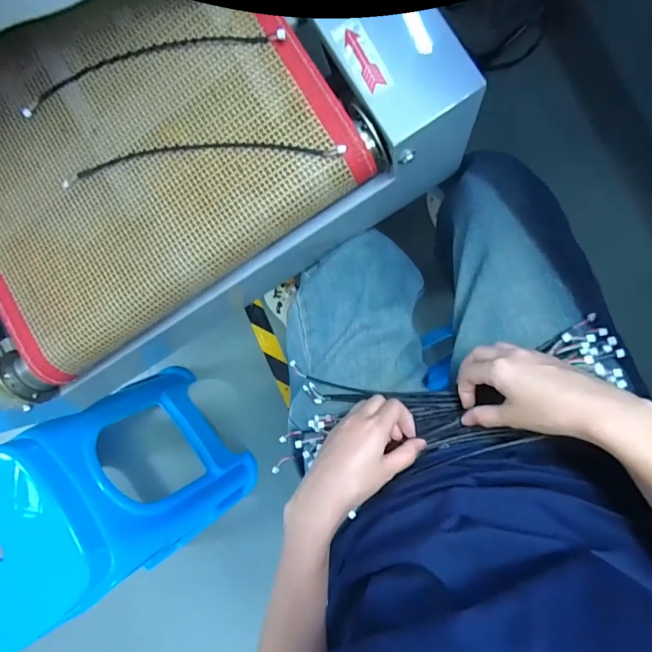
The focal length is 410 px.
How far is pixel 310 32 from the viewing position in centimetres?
36.5

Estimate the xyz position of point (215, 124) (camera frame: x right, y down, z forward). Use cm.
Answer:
(-10.3, -18.8, 38.7)

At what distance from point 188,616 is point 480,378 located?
2.265 meters

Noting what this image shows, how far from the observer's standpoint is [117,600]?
183.8 centimetres

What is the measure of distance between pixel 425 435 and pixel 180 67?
1.390 feet

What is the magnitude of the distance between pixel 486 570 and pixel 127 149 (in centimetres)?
46.8

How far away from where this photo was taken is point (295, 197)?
1.238 ft

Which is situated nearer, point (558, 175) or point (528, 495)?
point (528, 495)

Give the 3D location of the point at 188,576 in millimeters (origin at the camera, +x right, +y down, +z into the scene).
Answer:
(-682, 1245, 2058)

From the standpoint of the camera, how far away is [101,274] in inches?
15.80

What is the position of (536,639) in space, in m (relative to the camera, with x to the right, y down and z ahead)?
(0.116, 0.172, 0.227)

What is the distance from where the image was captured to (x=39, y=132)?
420 millimetres

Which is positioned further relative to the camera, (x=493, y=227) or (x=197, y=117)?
(x=493, y=227)

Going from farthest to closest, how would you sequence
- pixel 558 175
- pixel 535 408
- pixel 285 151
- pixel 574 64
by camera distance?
pixel 574 64 > pixel 558 175 > pixel 285 151 > pixel 535 408

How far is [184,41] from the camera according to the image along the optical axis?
0.397 m

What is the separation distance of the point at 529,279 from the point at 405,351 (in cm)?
14.6

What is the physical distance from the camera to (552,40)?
86.3 cm

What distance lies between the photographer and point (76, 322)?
0.408m

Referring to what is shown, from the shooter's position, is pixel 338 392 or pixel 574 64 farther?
pixel 574 64

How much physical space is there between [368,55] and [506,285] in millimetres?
252

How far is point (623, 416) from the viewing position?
0.922 feet

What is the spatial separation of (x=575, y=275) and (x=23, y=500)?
787 millimetres

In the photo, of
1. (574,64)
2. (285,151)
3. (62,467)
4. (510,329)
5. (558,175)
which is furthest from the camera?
(574,64)
